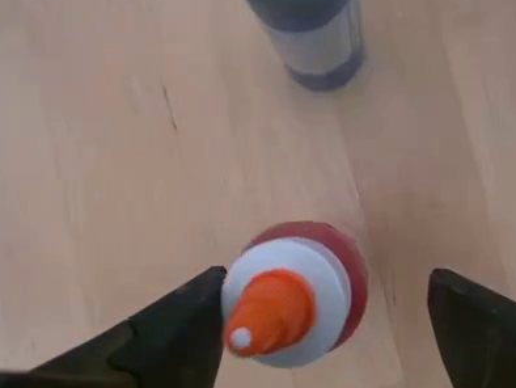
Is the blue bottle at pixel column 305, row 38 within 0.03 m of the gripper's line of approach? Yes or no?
No.
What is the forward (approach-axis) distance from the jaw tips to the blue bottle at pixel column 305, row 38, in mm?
49
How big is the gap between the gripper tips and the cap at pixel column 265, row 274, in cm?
2.8
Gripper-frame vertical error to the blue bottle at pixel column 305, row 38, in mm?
63 up
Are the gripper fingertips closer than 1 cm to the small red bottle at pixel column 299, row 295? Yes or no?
No.
